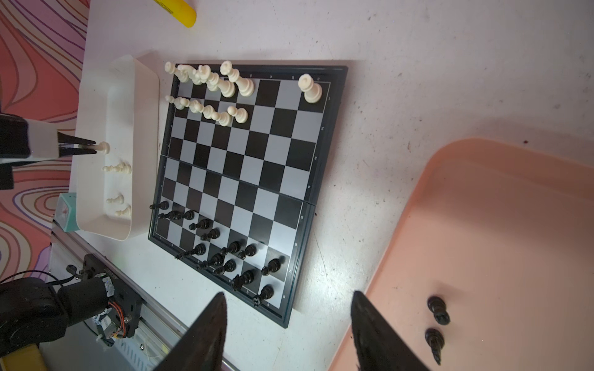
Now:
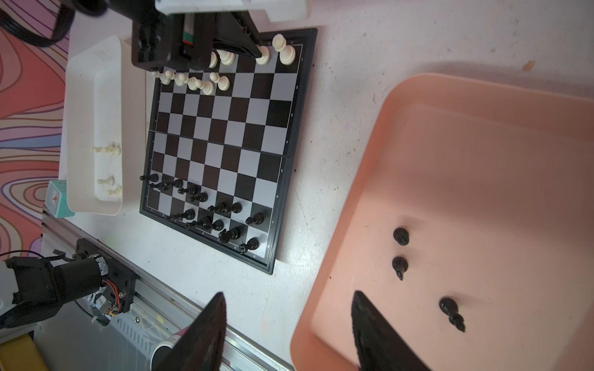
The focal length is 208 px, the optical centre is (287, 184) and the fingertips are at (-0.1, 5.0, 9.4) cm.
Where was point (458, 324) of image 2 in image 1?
out of view
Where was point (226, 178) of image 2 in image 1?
[240, 216]
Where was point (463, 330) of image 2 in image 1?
out of view
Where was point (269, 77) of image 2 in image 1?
[291, 113]
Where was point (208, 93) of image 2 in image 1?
[224, 124]
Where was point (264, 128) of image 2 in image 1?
[283, 169]
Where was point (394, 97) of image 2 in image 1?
[441, 155]
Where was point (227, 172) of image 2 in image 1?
[242, 211]
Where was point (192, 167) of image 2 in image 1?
[204, 199]
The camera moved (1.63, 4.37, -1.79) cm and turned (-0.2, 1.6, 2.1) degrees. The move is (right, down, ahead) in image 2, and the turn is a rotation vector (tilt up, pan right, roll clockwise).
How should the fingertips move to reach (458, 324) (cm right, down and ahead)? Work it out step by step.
Same point in image 1: out of view, so can't triangulate
Estimated depth ≈ 15.6 cm
Right of the camera ≈ 12.9 cm
Down from the camera ≈ 9.8 cm
Offset = (right, down, depth) - fingertips = (12.9, 9.8, 15.6) - (-0.1, 5.0, 9.4) = (13.0, 4.8, 6.2) cm
Between the fingers? no
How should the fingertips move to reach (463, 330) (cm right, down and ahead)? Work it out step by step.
Same point in image 1: out of view, so can't triangulate
Estimated depth ≈ 15.4 cm
Right of the camera ≈ 13.1 cm
Down from the camera ≈ 10.1 cm
Offset = (right, down, depth) - fingertips = (13.1, 10.1, 15.4) - (-0.1, 5.0, 9.4) = (13.2, 5.1, 6.0) cm
Between the fingers? no
